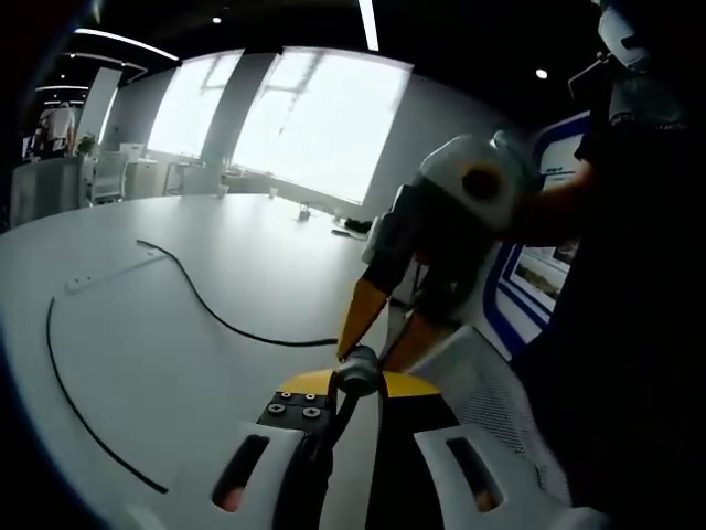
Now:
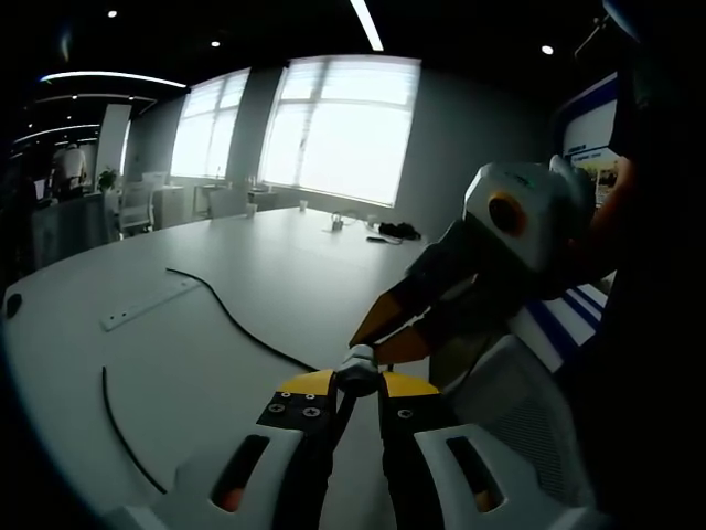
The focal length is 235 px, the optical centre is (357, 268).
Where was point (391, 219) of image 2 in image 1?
[357, 216]
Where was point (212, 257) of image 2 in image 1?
[180, 232]
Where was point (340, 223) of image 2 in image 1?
[307, 213]
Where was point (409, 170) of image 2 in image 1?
[382, 170]
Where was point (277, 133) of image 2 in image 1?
[258, 118]
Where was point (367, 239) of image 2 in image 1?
[332, 231]
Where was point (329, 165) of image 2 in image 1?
[304, 156]
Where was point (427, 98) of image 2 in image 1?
[412, 103]
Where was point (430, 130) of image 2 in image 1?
[409, 134]
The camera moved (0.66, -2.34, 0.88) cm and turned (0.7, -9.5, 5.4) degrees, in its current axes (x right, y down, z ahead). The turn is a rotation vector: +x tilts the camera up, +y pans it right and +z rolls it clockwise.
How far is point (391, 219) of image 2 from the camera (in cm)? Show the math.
Same point in image 1: (357, 216)
Lens distortion: small
Corrected for the turn = (357, 216) rotated by (-0.7, 9.5, -5.4) degrees = (391, 217)
Disparity in y = 217 - 219 = -2 px, too small to triangulate
Depth by eye ≈ 236.2 cm
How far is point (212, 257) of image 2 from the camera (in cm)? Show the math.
Same point in image 1: (180, 232)
Lens distortion: too large to triangulate
Depth by eye ≈ 67.4 cm
